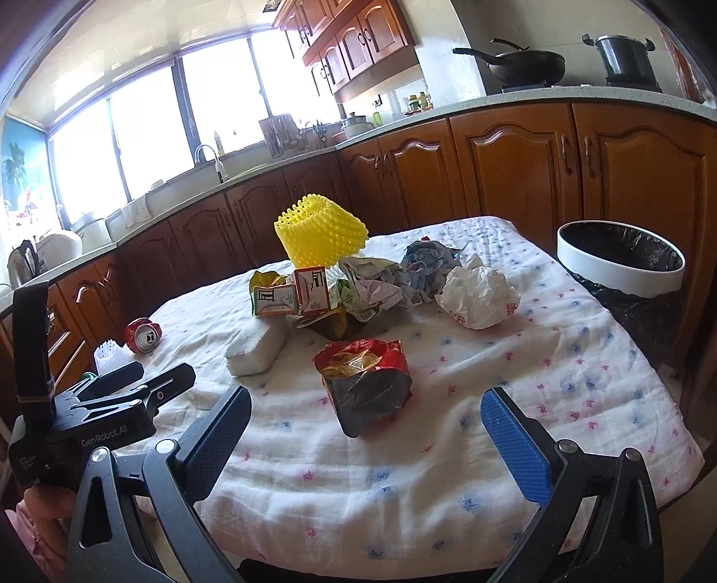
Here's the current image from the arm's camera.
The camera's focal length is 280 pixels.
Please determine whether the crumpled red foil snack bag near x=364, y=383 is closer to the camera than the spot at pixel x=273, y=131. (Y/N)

Y

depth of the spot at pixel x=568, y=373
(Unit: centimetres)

16.1 cm

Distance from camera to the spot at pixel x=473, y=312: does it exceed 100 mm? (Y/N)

Y

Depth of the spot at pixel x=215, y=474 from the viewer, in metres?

0.067 m

